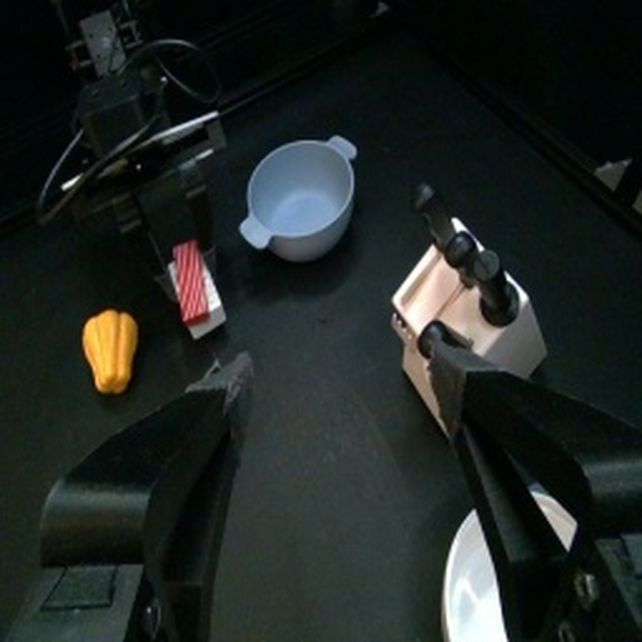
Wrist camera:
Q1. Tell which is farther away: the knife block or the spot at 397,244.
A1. The spot at 397,244 is further away.

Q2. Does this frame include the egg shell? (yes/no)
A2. No

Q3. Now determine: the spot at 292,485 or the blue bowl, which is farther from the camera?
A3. The blue bowl lies farther out.

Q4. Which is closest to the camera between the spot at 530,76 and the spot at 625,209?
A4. It's the spot at 625,209.

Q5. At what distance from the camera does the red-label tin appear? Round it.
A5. No red-label tin in view, so I can't say.

